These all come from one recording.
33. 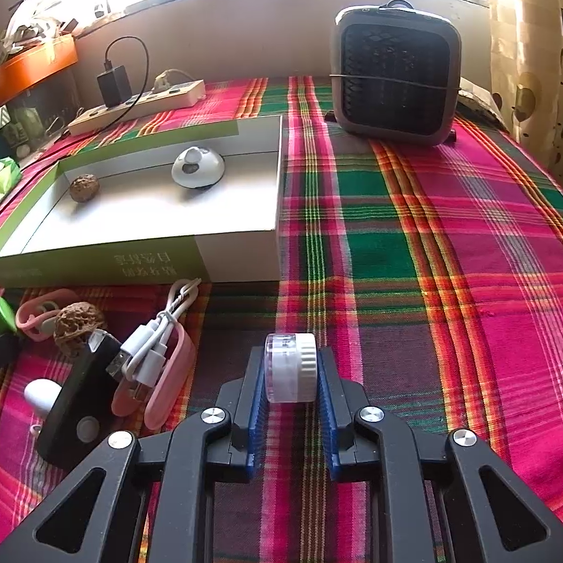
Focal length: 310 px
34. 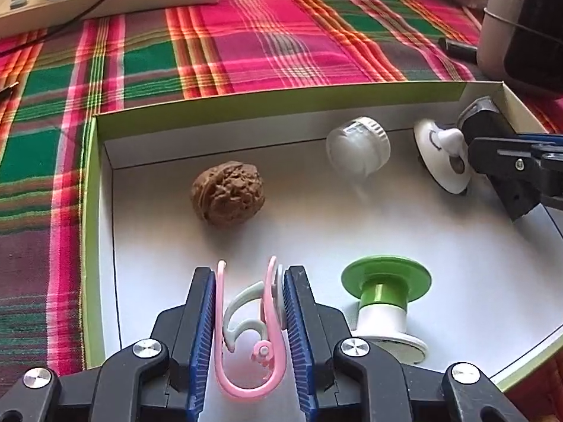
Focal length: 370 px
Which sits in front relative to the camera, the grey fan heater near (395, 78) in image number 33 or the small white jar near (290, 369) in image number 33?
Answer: small white jar
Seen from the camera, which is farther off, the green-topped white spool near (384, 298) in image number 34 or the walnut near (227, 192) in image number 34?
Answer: walnut
